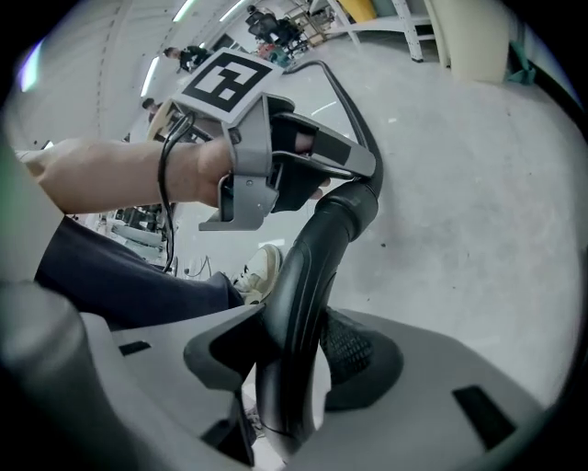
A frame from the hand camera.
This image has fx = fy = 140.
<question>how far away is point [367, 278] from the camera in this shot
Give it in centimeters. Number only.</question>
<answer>21.9</answer>
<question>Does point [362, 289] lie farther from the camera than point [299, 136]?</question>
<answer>Yes</answer>
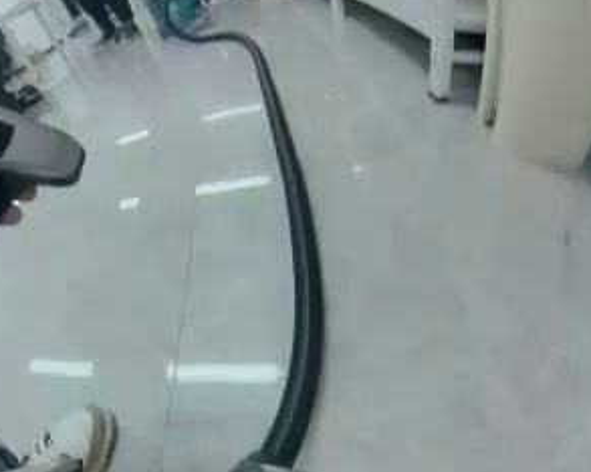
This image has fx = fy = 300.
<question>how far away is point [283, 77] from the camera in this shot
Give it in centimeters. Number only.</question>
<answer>96.8</answer>
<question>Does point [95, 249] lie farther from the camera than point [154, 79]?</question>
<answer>No</answer>
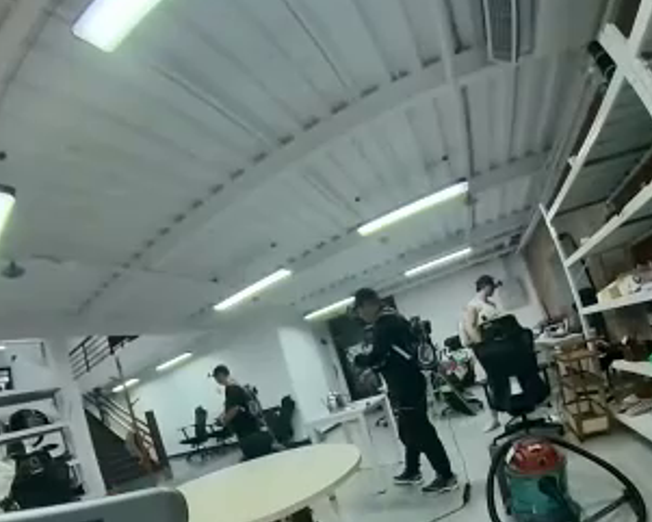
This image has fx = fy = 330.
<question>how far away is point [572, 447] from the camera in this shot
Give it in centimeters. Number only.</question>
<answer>136.8</answer>
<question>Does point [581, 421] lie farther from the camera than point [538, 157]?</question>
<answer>No</answer>
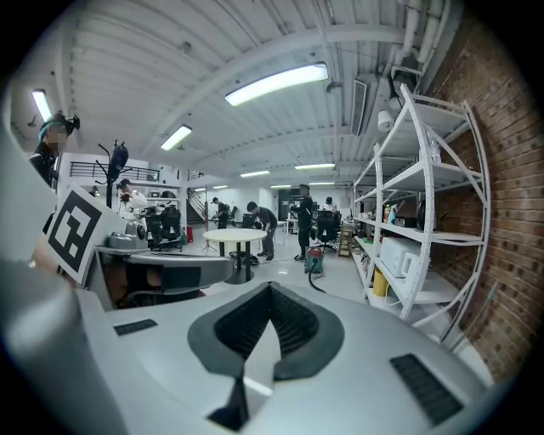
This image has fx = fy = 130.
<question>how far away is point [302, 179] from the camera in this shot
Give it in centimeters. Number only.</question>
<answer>501.8</answer>
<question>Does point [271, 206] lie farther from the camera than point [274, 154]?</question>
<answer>Yes</answer>
